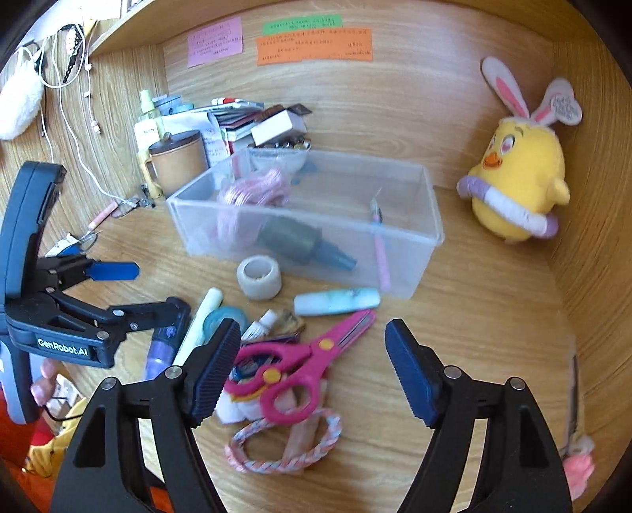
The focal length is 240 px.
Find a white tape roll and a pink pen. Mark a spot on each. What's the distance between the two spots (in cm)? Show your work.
White tape roll: at (257, 273), depth ≈ 22.6 cm
Pink pen: at (376, 214), depth ≈ 29.6 cm
Offset in the image plane ≈ 15.0 cm
Depth offset = 29.6 - 22.6 = 7.0 cm
Straight-line distance = √(offset in the image plane² + depth offset²) = √(15.0² + 7.0²) = 16.6 cm
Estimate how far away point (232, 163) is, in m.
0.304
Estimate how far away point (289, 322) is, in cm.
18.9
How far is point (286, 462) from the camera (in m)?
0.103
